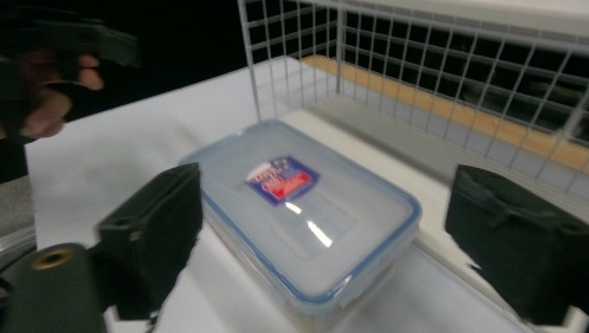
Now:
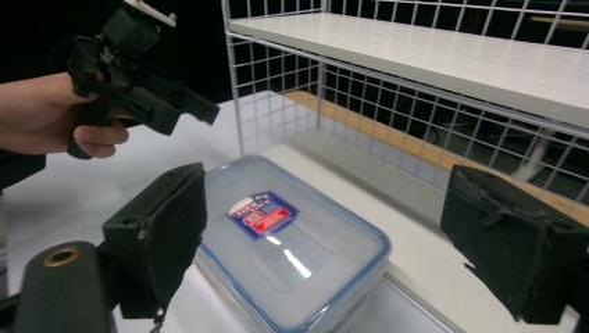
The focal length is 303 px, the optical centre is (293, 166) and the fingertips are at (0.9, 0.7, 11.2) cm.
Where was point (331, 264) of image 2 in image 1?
[355, 230]
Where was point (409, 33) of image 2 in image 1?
out of view
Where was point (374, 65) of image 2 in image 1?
[401, 5]
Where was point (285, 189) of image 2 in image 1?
[305, 153]
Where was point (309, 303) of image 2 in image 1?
[333, 270]
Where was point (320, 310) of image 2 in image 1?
[345, 277]
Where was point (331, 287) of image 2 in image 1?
[356, 254]
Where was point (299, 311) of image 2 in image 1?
[324, 278]
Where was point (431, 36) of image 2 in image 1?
out of view
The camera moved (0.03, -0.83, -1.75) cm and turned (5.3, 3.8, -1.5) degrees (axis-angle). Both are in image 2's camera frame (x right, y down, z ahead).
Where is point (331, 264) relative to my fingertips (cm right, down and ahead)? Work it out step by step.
Same point in image 1: (355, 230)
Lens distortion: small
Without the rotation = (355, 230) rotated by (-5.3, -3.8, 1.5) degrees = (333, 260)
Shift in y = 260 - 264 = -4 px, too small to triangulate
Depth ≈ 22.4 cm
Right of the camera = (x - centre x) × depth / focal length = (331 - 293) × 22.4 / 303 = 2.8 cm
Down from the camera = (y - centre y) × depth / focal length = (264 - 166) × 22.4 / 303 = 7.2 cm
Offset = (right, down, depth) - fingertips = (2.8, 7.2, 22.4) - (0.9, 0.7, 11.2) = (1.9, 6.5, 11.2) cm
Between the fingers? no
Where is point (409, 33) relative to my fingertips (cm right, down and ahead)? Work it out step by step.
Same point in image 1: out of view, so can't triangulate
Depth ≈ 29.3 cm
Right of the camera = (x - centre x) × depth / focal length = (409 - 293) × 29.3 / 303 = 11.2 cm
Down from the camera = (y - centre y) × depth / focal length = (33 - 166) × 29.3 / 303 = -12.9 cm
Offset = (right, down, depth) - fingertips = (11.2, -12.9, 29.3) - (0.9, 0.7, 11.2) = (10.3, -13.6, 18.1) cm
Between the fingers? no
